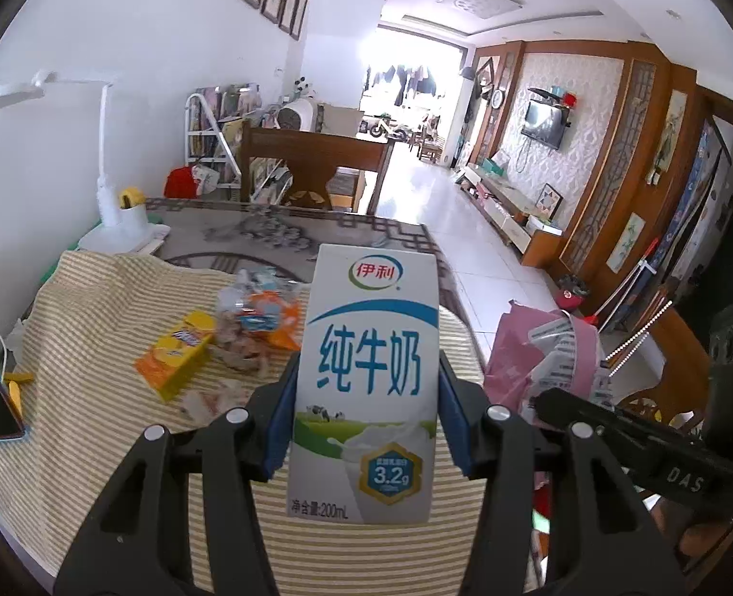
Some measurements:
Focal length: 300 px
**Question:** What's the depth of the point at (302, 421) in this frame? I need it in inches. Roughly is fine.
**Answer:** 4 in

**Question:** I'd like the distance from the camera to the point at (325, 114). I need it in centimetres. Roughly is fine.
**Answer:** 286 cm

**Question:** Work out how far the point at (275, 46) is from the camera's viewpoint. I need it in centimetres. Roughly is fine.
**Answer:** 159 cm

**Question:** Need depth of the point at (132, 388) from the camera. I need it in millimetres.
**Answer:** 283 mm

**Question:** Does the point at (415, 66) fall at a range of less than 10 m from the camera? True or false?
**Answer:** true

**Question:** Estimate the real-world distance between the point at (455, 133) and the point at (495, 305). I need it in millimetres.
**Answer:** 3851 mm

